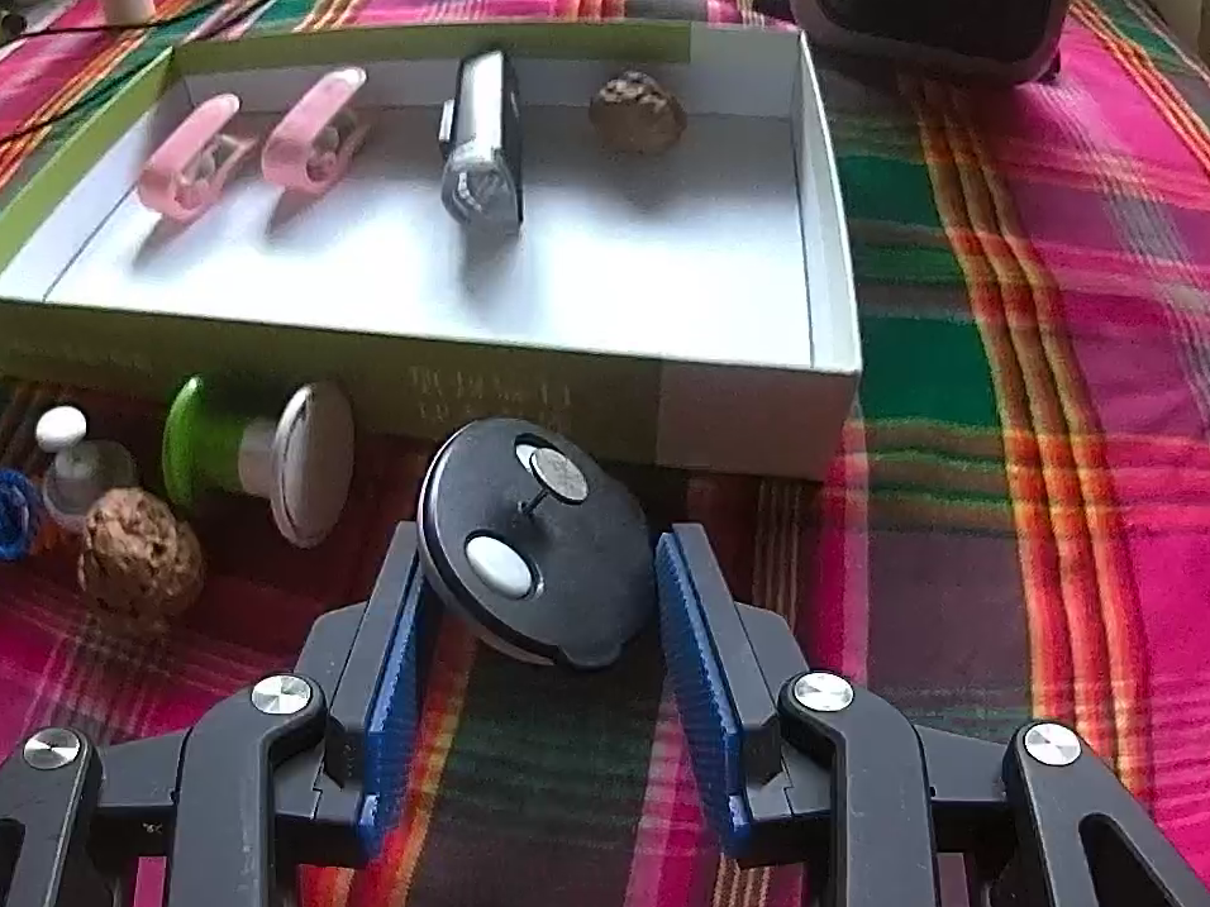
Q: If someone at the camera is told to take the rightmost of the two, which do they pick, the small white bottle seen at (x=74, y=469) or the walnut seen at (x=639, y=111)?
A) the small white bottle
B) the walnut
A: B)
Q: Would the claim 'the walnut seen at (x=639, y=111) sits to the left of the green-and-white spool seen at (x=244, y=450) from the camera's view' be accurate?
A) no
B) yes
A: A)
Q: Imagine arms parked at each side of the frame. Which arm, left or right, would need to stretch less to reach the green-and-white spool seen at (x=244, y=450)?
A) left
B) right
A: A)
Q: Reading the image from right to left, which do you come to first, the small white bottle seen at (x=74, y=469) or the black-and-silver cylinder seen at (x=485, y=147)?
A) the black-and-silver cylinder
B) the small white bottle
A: A)
